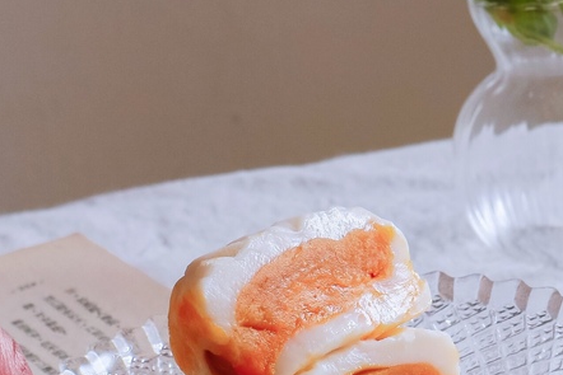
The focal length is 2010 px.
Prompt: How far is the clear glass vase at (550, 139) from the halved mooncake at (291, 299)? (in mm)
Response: roughly 174 mm

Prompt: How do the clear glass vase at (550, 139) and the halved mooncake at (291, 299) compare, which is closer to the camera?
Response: the halved mooncake

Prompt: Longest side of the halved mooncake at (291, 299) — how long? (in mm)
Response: roughly 54 mm

